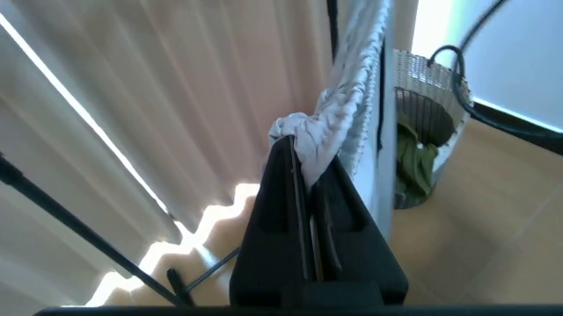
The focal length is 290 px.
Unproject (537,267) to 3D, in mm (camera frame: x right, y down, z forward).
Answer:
(815, 338, 871)

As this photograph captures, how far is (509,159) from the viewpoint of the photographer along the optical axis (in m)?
1.149

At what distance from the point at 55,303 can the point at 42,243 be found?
31.3 cm

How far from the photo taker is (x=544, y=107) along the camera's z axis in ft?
3.589

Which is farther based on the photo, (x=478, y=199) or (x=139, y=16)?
(x=478, y=199)

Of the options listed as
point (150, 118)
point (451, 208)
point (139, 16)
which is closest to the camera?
point (139, 16)

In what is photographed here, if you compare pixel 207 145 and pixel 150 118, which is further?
pixel 207 145

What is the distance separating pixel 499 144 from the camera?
120.8cm

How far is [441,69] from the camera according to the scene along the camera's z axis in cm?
94.0

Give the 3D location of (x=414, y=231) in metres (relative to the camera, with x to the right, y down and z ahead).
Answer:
(0.500, 0.262, 1.023)

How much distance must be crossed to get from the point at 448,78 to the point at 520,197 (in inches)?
21.14

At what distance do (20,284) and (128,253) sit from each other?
12.94 inches

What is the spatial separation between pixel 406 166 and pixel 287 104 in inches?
22.78

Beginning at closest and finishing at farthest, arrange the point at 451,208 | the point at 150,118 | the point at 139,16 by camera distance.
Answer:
the point at 139,16
the point at 150,118
the point at 451,208

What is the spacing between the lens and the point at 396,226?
41.13 inches

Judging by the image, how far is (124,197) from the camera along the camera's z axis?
98.6 cm

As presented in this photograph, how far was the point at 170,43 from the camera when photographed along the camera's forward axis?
2.621 ft

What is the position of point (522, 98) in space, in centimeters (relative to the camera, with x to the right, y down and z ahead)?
(100.3, -24.9, 114.1)

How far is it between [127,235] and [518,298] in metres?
1.316

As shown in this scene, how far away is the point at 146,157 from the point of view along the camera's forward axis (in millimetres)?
952

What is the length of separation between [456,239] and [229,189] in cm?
89.4

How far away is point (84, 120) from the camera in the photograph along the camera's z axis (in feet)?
2.567

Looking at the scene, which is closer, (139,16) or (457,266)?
(139,16)
